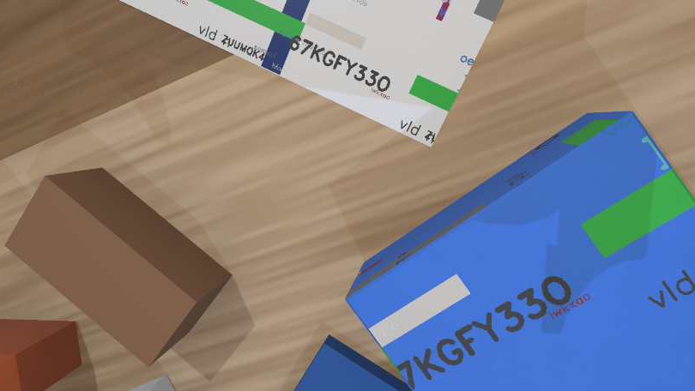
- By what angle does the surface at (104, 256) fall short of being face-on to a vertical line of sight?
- approx. 0°
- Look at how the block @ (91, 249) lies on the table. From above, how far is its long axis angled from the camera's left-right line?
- approx. 38°
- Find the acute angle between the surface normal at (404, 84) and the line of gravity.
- approx. 0°
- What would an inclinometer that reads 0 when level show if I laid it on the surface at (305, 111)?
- approx. 0°
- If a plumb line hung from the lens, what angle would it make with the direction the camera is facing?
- approx. 13°
